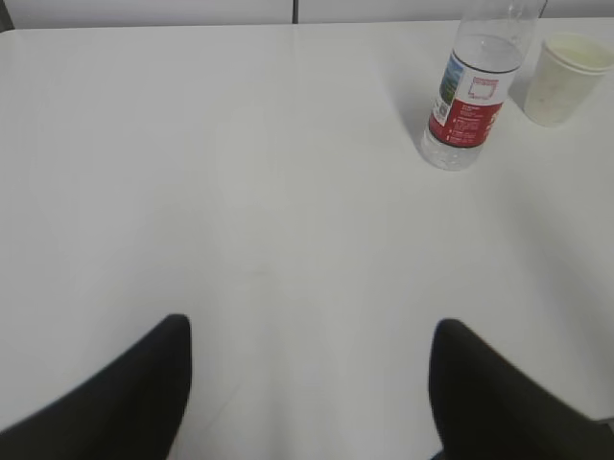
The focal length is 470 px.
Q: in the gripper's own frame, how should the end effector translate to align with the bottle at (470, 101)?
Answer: I'd say 5.6 inches right and 0.6 inches up.
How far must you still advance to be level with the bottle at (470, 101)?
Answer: Something like 13.1 inches.
